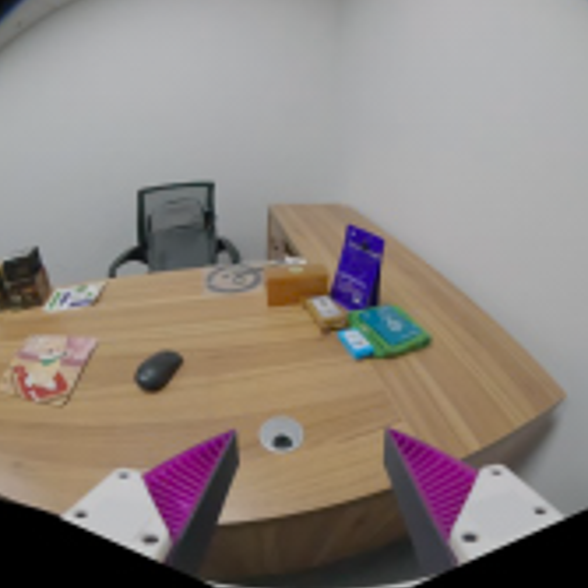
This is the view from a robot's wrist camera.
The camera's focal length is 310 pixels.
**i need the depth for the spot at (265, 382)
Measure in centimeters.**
Maybe 53.8 centimeters.

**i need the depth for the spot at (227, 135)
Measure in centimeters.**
Somewhere near 171.4 centimeters.

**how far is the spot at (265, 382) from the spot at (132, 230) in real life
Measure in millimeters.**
Approximately 1744 millimeters.

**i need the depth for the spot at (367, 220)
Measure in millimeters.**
I'd say 1519 millimeters.

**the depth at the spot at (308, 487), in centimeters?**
36.0 centimeters.

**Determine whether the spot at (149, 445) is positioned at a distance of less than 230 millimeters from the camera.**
no

